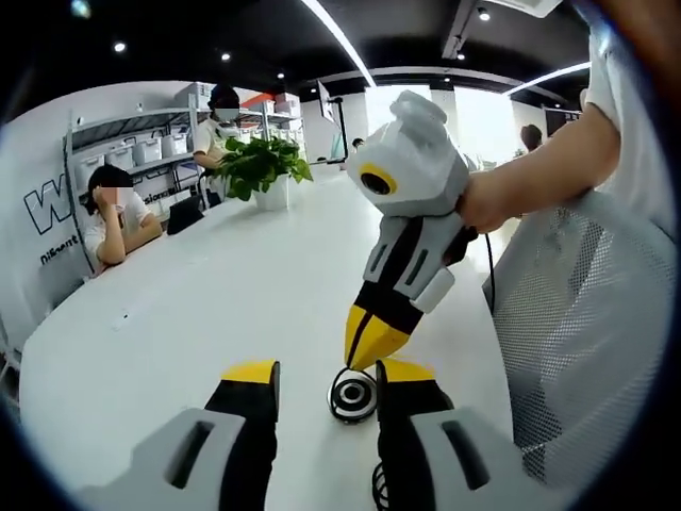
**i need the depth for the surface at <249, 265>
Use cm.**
I'd say 42.2 centimeters.

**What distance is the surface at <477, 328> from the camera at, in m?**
The camera is 0.216 meters from the surface at <477, 328>.

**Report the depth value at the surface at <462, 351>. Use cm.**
The camera is 19.4 centimeters from the surface at <462, 351>.

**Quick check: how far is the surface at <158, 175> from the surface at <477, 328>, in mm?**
About 3168 millimeters.

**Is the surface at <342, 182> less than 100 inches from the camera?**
yep

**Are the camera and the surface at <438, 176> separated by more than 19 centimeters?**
nope

